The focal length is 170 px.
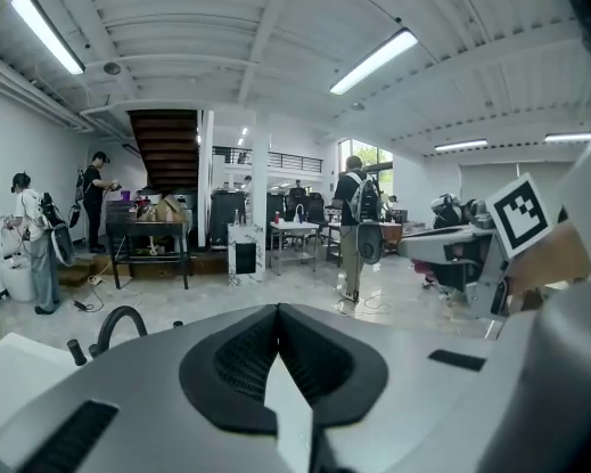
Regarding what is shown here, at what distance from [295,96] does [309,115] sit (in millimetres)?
519

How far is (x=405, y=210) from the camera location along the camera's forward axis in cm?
561.0

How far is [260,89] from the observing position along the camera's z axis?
6.890 feet

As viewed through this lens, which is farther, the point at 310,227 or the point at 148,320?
the point at 310,227

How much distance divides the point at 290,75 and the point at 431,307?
11.617 feet

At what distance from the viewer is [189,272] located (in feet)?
7.665

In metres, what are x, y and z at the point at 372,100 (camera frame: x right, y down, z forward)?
(1.293, -2.144, 2.197)

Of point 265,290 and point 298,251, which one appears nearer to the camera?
point 265,290

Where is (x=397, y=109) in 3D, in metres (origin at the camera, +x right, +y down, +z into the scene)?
(1.958, -2.297, 2.498)

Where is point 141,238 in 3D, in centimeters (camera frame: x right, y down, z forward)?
(-236.6, 6.9, 207.4)

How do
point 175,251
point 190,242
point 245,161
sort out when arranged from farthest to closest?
point 245,161, point 190,242, point 175,251

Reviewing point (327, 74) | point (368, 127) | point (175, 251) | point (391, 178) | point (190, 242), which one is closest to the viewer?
point (327, 74)

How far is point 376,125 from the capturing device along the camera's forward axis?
325.8cm

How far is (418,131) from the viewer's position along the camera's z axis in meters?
3.221

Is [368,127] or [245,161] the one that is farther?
[245,161]

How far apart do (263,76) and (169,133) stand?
2.096 meters

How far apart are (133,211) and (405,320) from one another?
146.02 inches

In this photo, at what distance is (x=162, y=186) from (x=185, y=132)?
1583mm

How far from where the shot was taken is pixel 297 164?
7.789 meters

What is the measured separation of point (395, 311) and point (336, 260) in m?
1.784

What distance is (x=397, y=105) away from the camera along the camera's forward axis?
236.6 cm

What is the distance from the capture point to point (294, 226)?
2860 millimetres

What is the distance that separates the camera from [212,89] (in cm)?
191.0
